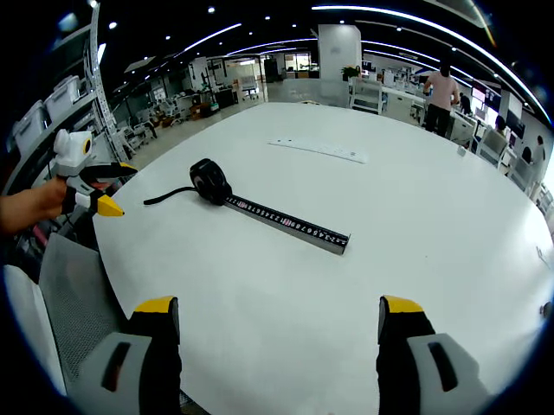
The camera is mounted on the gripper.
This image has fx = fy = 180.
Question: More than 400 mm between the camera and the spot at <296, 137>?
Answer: yes

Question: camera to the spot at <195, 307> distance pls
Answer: Maybe 213 mm.

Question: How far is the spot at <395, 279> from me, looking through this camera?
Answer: Roughly 215 mm from the viewpoint.

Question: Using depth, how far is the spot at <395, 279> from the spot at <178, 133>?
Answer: Around 4370 mm.

